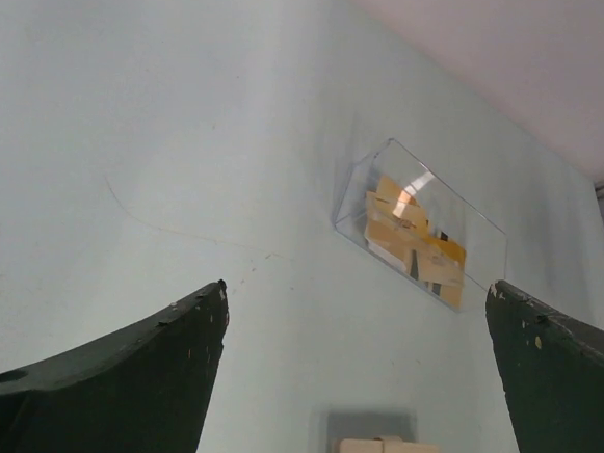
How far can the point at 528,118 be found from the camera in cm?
74.1

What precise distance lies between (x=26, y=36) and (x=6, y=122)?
7.2 cm

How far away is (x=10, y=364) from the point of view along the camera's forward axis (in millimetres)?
278

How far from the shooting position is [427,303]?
0.48m

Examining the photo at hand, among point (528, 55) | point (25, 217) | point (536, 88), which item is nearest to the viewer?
point (25, 217)

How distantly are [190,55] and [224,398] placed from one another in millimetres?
296

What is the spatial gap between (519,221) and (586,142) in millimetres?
280

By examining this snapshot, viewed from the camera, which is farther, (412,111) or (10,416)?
(412,111)

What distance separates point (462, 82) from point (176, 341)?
27.34 inches

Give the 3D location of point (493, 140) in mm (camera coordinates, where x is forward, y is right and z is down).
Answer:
(686, 307, -138)

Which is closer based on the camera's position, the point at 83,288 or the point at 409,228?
the point at 83,288

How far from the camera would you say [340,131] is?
1.624 ft

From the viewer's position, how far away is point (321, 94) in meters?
0.50

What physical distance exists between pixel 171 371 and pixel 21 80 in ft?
1.01

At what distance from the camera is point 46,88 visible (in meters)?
0.34

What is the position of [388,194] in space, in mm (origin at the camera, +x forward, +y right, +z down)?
(484, 96, -35)

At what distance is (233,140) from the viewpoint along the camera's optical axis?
41.4 cm

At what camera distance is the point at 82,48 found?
0.37 meters

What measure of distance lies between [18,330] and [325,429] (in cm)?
22.9

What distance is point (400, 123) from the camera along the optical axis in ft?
1.85

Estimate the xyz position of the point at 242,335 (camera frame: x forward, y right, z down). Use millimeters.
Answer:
(356, -45, 85)

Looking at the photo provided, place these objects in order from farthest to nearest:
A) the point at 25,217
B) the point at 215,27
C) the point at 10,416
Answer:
1. the point at 215,27
2. the point at 25,217
3. the point at 10,416

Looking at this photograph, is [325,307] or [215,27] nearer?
[325,307]
